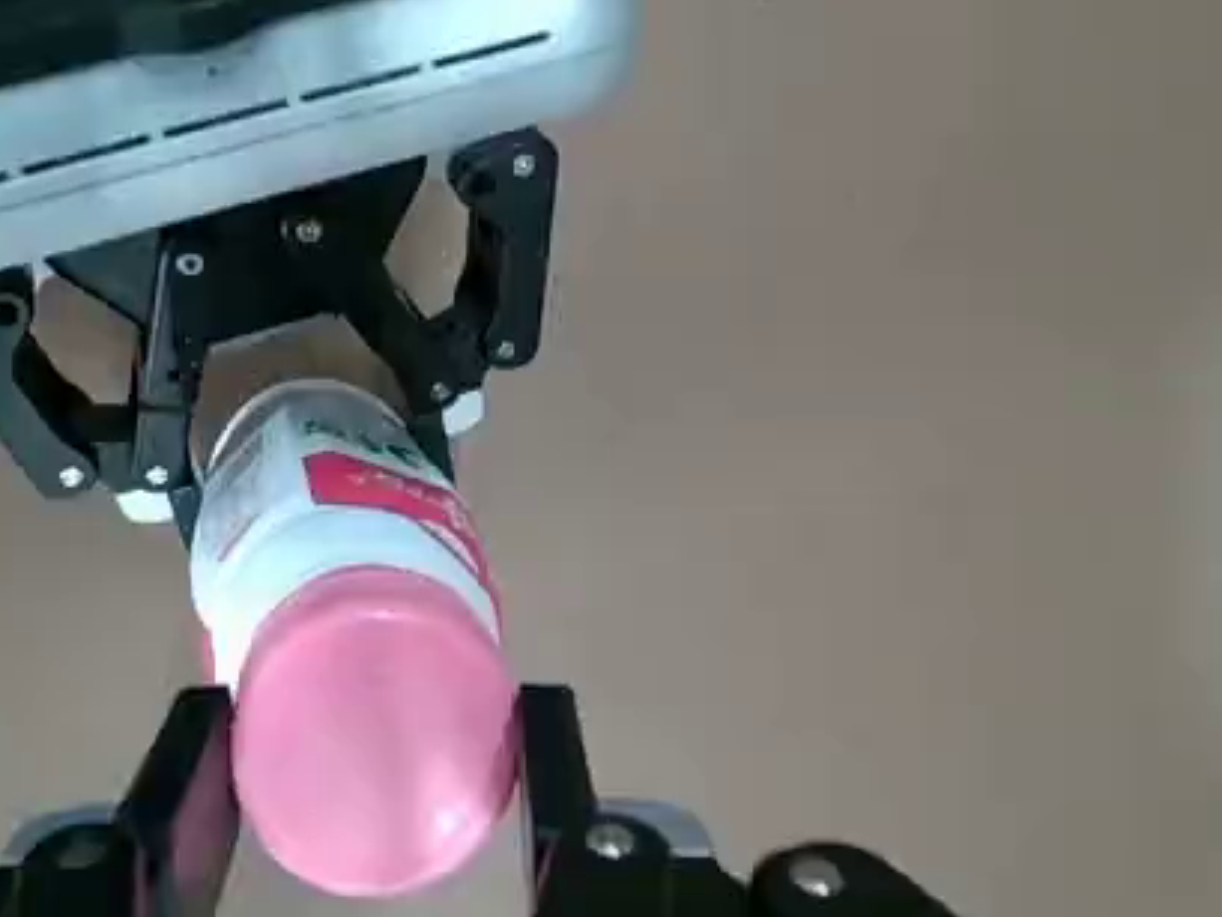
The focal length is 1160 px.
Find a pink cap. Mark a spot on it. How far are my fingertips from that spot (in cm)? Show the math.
Where the fingertips would meet: pixel (383, 732), depth ≈ 15.6 cm
Pink cap: pixel (360, 724), depth ≈ 14.4 cm
Forward = object depth − fingertip depth = 14.4 − 15.6 = -1.2 cm
Right of the fingertips ≈ -0.2 cm
Down from the fingertips ≈ -0.5 cm
Total distance = √(forward² + right² + down²) = √((-1.2)² + (-0.2)² + (-0.5)²) = 1.3 cm
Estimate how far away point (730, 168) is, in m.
0.365
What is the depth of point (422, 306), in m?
0.343
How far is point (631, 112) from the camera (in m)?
0.359
